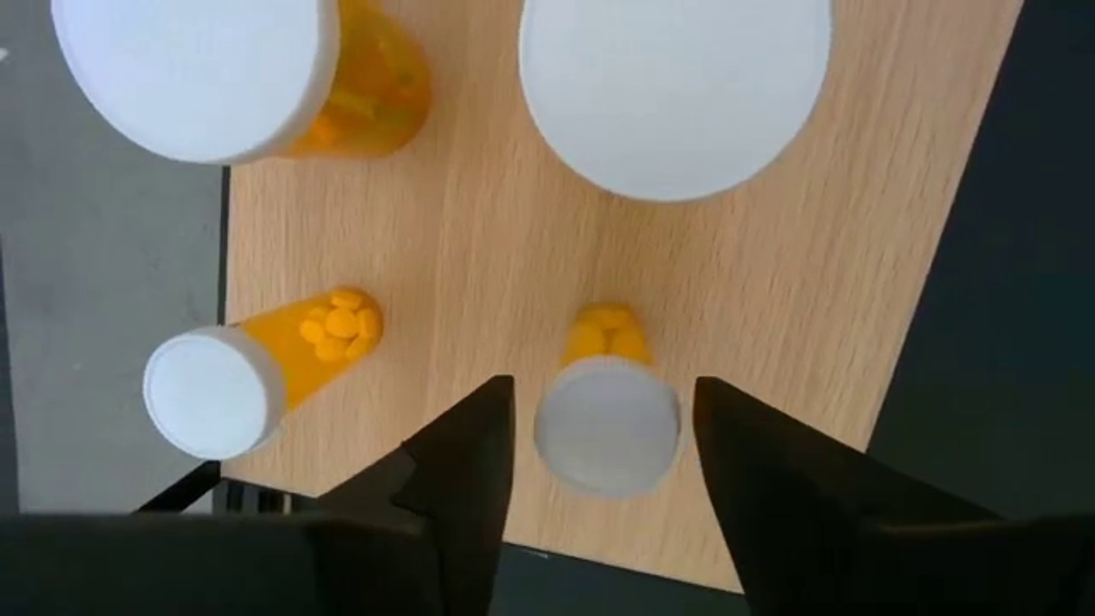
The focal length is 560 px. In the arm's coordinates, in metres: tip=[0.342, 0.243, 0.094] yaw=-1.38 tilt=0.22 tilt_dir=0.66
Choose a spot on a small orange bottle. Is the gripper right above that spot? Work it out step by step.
Small orange bottle: at (609, 420)
Where the gripper would land: (603, 410)
Gap right in the image ≈ 0.001 m
Gap up in the image ≈ 0.001 m
Image right, in the arm's axes = (cos(yaw), sin(yaw)) = (cos(-1.38), sin(-1.38)) = (0.190, -0.982)
Image up, in the arm's axes = (-sin(yaw), cos(yaw)) = (0.982, 0.190)
Move = gap right × image right + gap up × image up = 0.001 × (0.190, -0.982) + 0.001 × (0.982, 0.190) = (0.001, -0.001) m
Target = tip + move = (0.342, 0.243) + (0.001, -0.001) = (0.343, 0.242) m
Length of the move = √(0.001² + (-0.001)²) = 0.001 m
Lined up (within 0.02 m)? 0.001 < 0.02, so yes
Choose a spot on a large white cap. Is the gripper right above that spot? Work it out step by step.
Large white cap: at (674, 86)
Where the gripper would land: (603, 410)
Gap right in the image ≈ 0.011 m
Gap up in the image ≈ 0.057 m
Image right, in the arm's axes = (cos(yaw), sin(yaw)) = (cos(-1.38), sin(-1.38)) = (0.190, -0.982)
Image up, in the arm's axes = (-sin(yaw), cos(yaw)) = (0.982, 0.190)
Move = gap right × image right + gap up × image up = 0.011 × (0.190, -0.982) + 0.057 × (0.982, 0.190) = (0.058, 0.000) m
Target = tip + move = (0.342, 0.243) + (0.058, 0.000) = (0.400, 0.243) m
Length of the move = √(0.058² + 0.000²) = 0.058 m
Lined up (within 0.02 m)? 0.058 ≥ 0.02, so no
